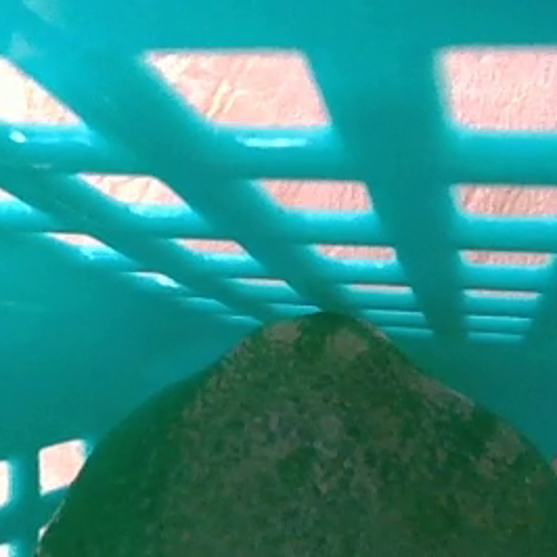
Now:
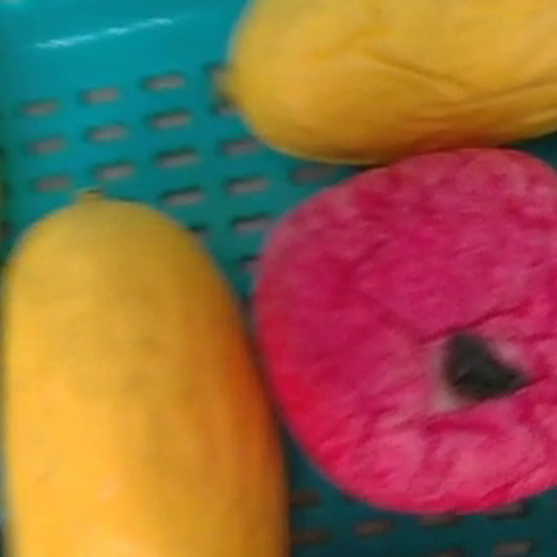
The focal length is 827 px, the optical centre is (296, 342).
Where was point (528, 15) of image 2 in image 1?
out of view
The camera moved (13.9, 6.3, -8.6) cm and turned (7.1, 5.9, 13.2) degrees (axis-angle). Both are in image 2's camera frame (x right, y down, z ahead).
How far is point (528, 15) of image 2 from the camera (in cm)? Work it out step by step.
In image 1: out of view, so can't triangulate
Estimated depth ≈ 13.6 cm
